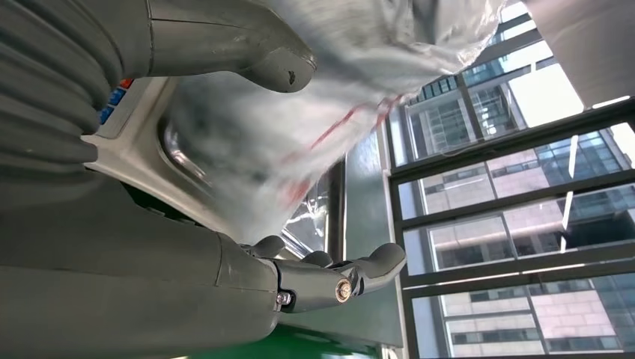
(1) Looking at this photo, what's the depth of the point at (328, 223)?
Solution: 369 mm
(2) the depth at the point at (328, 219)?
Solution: 372 mm
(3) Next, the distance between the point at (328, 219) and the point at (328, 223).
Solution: 5 mm
